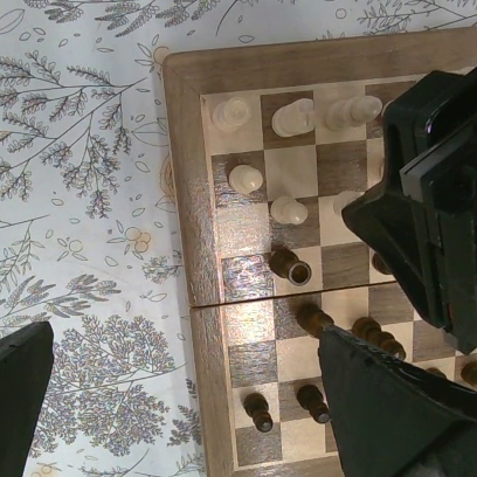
If you scatter-plot the objects' pixel coordinates on matplotlib's default y-up axes without inverting them, which of the pale chessmen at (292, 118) or the pale pawn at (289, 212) is plotted higher?
=> the pale pawn
If the picture were mirrored top-to-bottom, would the pale pawn then sit nearer the bottom edge than the pale chessmen?
=> no
